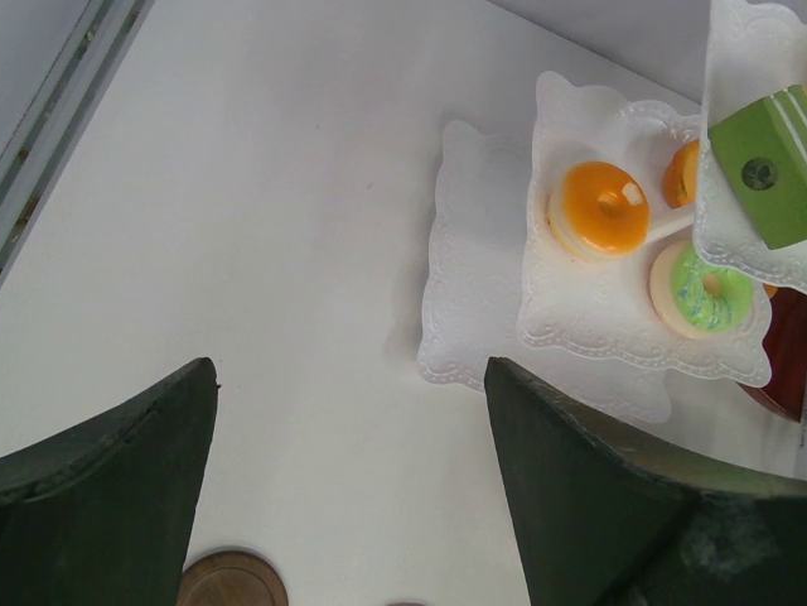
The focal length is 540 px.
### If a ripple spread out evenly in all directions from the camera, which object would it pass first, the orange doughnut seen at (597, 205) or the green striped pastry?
the green striped pastry

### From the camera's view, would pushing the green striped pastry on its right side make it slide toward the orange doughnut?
yes

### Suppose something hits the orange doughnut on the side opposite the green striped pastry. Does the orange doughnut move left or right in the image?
right

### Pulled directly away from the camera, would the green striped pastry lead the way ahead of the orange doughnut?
no

